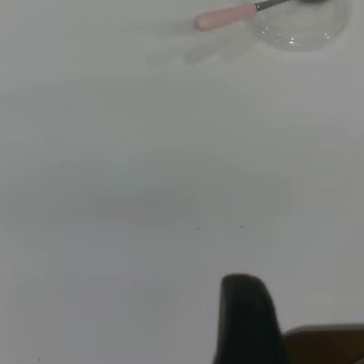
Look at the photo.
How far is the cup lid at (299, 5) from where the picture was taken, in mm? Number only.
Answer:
574
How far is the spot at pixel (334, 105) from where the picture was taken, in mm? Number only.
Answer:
539
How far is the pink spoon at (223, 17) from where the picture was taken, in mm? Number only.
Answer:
567
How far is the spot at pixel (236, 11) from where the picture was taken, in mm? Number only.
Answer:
568
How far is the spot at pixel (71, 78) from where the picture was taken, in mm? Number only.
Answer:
540
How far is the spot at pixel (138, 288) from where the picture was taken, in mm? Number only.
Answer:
474
